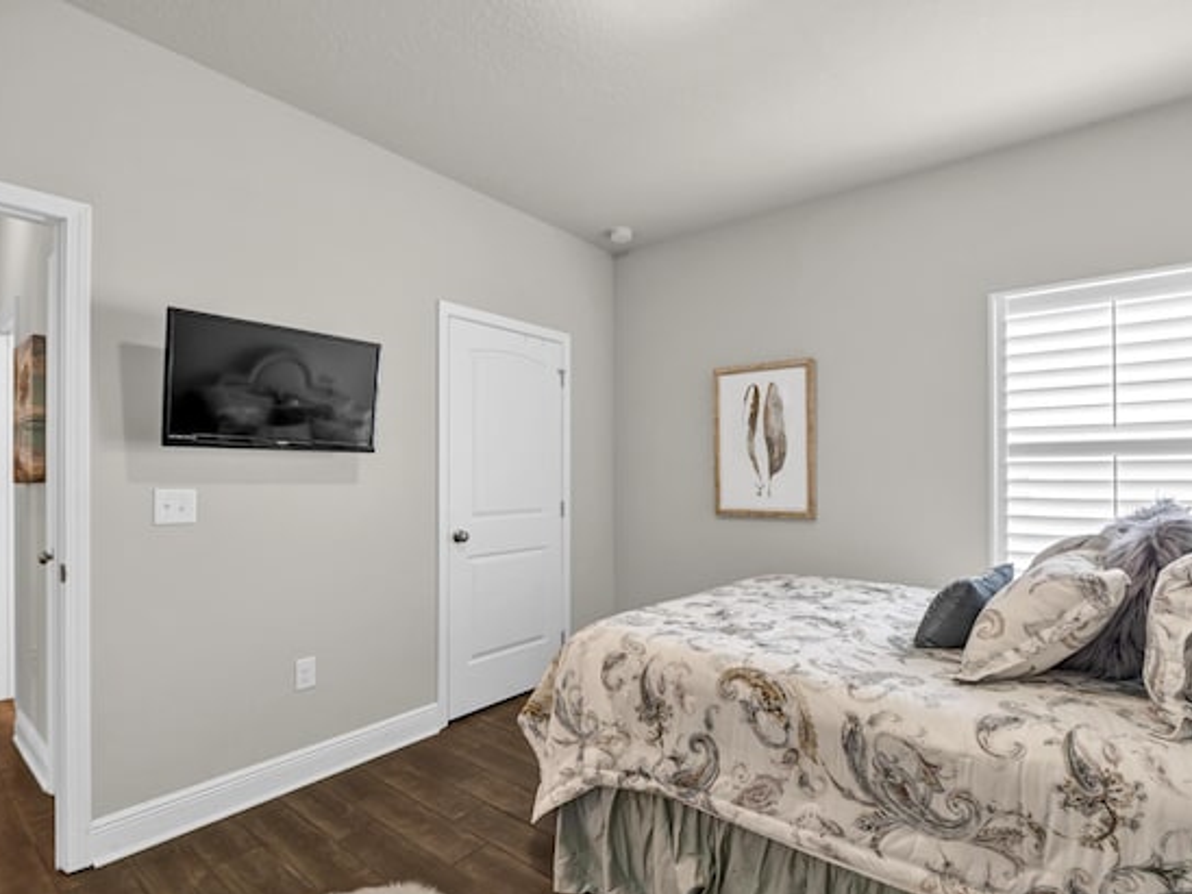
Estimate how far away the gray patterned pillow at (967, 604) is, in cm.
191.2
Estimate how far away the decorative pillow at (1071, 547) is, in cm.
187.9
